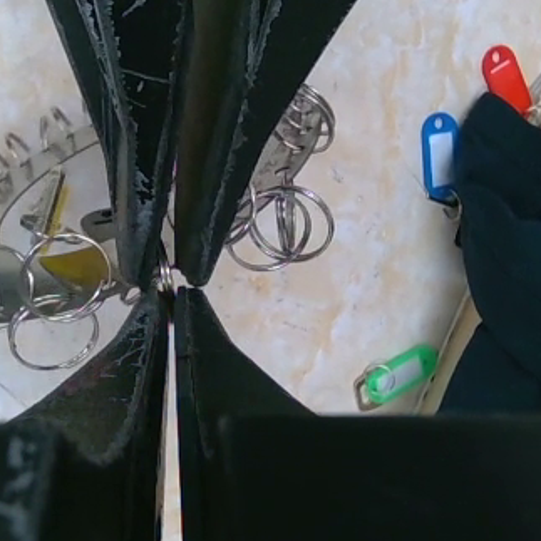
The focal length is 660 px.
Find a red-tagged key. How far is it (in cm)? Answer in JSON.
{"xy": [501, 69], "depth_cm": 37.2}
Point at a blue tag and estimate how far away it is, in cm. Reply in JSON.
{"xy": [437, 129], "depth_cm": 36.6}
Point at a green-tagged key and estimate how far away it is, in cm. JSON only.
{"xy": [386, 381], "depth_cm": 38.6}
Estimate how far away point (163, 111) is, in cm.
11.0
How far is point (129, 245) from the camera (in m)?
0.134
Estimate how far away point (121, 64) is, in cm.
10.2
